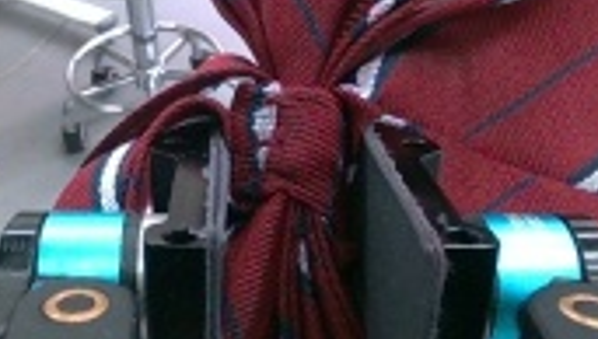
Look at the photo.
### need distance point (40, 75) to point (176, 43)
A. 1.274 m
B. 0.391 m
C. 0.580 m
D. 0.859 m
B. 0.391 m

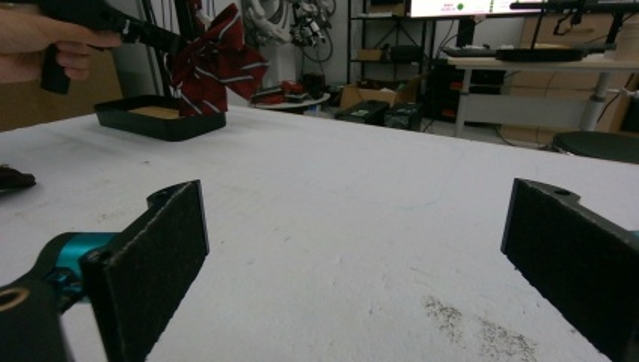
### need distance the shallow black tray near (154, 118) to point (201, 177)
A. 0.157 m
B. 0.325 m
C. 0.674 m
A. 0.157 m

